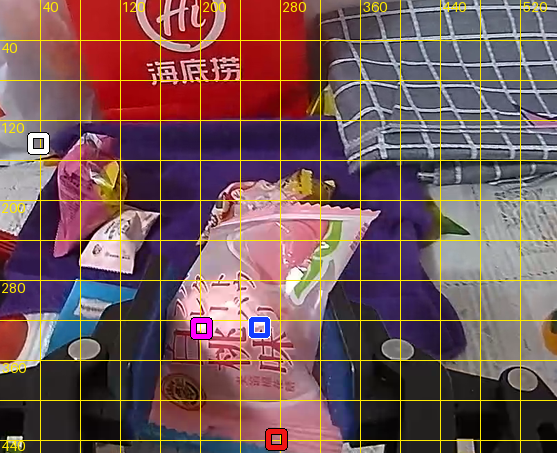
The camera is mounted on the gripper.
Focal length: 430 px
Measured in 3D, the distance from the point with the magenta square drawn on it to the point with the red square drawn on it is 3.3 centimeters.
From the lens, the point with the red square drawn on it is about 9.6 centimeters away.
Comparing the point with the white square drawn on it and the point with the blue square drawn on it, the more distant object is the point with the white square drawn on it.
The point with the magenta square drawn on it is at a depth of 9.9 centimeters.
